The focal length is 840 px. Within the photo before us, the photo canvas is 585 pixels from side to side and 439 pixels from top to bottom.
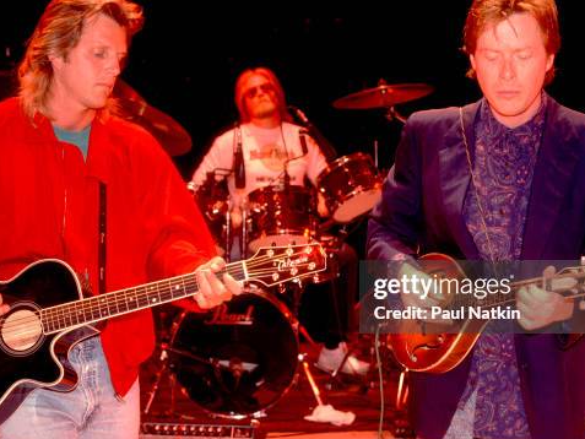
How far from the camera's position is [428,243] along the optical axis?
2778mm

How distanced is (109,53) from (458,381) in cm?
167

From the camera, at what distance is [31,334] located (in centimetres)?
287

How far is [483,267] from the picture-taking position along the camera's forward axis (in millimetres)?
2597

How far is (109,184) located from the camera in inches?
119

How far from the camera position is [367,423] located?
5.59 meters

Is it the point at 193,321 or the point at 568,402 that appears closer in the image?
the point at 568,402

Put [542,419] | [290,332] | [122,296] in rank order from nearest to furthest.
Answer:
[542,419] → [122,296] → [290,332]

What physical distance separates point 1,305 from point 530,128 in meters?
1.83

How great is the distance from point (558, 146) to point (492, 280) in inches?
17.8

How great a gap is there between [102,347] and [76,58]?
1.03 metres

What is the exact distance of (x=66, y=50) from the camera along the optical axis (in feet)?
9.95

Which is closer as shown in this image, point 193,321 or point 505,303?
point 505,303

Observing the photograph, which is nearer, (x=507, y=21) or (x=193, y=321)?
(x=507, y=21)

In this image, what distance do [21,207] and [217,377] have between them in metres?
3.13

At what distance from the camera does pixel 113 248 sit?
9.85 feet

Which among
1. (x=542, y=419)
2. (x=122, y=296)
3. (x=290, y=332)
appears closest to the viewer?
(x=542, y=419)

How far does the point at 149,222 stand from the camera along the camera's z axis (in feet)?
10.2

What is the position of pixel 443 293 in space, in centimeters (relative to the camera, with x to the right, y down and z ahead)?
(47, 23, 263)

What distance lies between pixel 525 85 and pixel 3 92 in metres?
3.95

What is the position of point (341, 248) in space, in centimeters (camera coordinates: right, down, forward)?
(40, 24, 688)

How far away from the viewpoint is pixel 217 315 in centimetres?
583

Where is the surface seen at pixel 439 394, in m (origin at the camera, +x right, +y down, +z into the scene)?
(0.45, 0.53, 2.55)
